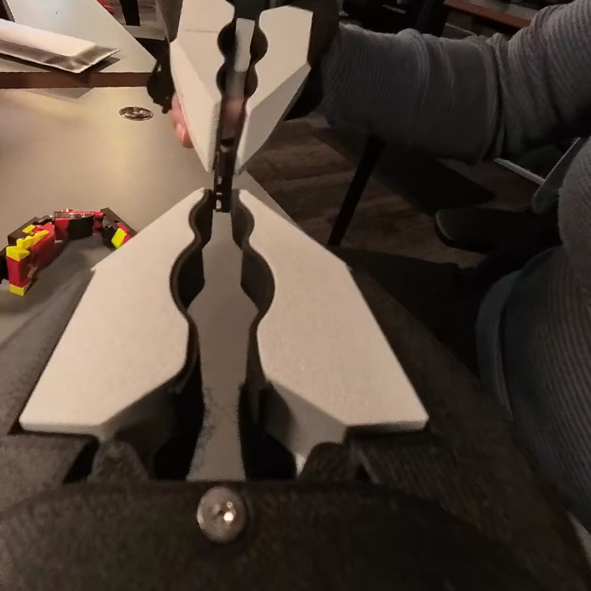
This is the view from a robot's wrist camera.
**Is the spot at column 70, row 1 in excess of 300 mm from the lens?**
yes

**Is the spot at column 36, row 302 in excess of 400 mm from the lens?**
no

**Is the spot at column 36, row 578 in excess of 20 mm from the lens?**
yes

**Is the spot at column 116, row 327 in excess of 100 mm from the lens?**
no

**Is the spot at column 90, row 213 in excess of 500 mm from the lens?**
no

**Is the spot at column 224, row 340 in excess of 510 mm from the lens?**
no

